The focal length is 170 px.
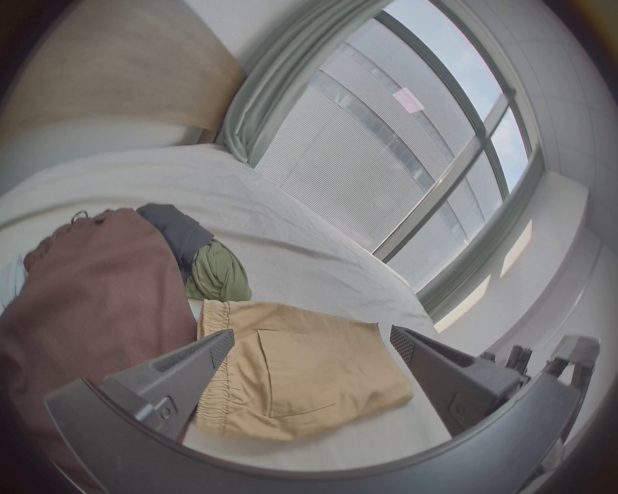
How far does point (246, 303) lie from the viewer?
0.22 metres

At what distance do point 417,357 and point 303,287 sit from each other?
0.37 metres

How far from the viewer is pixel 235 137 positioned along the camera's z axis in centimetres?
81.9

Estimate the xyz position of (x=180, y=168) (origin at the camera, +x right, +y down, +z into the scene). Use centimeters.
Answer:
(-42.4, -26.2, 43.4)

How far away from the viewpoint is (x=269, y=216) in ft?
1.98

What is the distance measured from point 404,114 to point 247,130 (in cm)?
112.6

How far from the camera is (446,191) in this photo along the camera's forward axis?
110.8 centimetres

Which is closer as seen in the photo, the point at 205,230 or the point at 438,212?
the point at 205,230

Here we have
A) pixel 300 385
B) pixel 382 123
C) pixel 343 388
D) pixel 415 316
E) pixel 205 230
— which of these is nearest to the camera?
pixel 300 385

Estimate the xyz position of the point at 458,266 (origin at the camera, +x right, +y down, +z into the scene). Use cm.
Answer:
(158.8, 20.7, 138.5)

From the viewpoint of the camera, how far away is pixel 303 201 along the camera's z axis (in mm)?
1256

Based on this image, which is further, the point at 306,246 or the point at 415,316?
the point at 415,316

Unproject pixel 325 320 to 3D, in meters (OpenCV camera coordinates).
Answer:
(0.036, 0.159, 0.340)

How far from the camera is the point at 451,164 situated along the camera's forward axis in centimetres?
111.7

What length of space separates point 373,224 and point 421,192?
0.52 meters

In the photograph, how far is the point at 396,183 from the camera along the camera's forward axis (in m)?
1.21

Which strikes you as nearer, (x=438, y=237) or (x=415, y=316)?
(x=415, y=316)

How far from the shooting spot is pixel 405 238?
4.347 ft

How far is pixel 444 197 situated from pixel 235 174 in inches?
60.98

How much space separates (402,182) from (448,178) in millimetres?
455

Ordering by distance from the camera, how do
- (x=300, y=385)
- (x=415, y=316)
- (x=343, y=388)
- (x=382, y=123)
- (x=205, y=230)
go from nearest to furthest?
(x=300, y=385), (x=343, y=388), (x=205, y=230), (x=415, y=316), (x=382, y=123)

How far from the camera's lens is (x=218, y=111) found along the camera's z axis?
0.70 m

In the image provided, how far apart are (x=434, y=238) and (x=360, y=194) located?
2.805 feet
